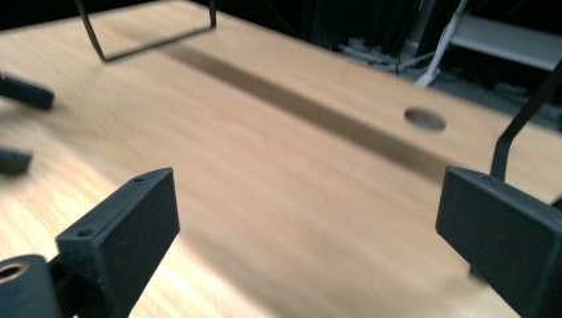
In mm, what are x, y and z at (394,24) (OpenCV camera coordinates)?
(804, -949, 2025)

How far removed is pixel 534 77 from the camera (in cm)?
170.7

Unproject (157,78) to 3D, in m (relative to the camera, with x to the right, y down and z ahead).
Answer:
(-0.174, -0.113, 0.405)

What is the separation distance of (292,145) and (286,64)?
202 mm

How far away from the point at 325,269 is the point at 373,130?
8.01 inches

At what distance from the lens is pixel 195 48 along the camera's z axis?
0.485 metres

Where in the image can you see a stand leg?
[524, 119]

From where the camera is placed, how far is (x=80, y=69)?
40.5 cm

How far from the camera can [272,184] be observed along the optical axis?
0.287 meters

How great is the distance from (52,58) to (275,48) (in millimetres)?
343

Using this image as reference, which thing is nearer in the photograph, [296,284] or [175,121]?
[296,284]

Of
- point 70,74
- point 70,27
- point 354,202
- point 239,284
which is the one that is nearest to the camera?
point 239,284

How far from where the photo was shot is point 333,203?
278 mm

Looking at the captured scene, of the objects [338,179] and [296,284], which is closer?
[296,284]

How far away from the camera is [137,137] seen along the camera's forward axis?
31.5 cm

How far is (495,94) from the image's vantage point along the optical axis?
183.2 cm

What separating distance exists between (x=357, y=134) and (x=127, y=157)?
0.259 m

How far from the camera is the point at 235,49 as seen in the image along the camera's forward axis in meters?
0.499
